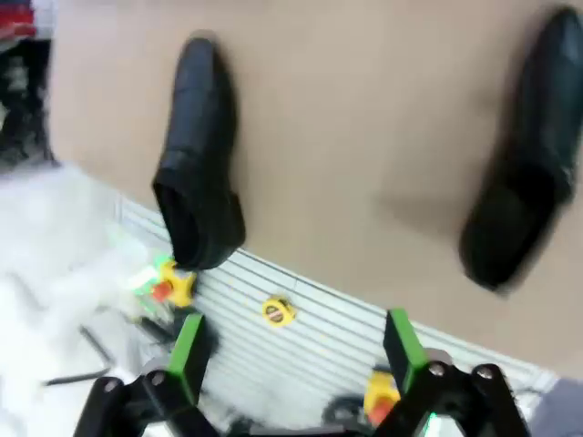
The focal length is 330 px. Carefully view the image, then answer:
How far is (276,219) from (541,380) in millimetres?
550

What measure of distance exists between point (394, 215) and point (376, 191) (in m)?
0.031

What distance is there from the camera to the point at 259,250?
16.83 inches

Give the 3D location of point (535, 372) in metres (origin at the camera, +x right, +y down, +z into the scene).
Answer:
(0.431, 0.263, 0.428)

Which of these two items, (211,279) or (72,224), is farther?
(72,224)

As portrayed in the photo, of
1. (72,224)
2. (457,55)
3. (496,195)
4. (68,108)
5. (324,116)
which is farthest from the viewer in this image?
(72,224)

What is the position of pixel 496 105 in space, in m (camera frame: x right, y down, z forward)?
(0.190, -0.110, 0.252)

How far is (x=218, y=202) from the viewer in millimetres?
362

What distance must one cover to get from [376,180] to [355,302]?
0.286 m

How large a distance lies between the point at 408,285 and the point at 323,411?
490 millimetres

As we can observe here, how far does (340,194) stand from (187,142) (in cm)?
17.4

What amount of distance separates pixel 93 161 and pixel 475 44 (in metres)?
0.618

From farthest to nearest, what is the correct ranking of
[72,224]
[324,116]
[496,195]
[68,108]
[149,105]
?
[72,224], [68,108], [149,105], [324,116], [496,195]

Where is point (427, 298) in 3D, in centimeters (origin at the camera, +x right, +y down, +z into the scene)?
(15.4, 8.4, 34.5)

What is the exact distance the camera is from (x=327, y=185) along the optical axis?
356 millimetres

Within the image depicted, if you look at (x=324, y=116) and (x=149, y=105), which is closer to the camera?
(x=324, y=116)

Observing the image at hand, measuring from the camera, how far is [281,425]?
0.769 m

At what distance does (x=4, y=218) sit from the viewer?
1.233m

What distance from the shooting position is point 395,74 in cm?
28.4

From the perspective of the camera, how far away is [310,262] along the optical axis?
39.9 centimetres

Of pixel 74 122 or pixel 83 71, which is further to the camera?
pixel 74 122

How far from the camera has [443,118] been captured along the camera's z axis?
279 millimetres

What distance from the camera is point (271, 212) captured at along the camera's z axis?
0.399 m
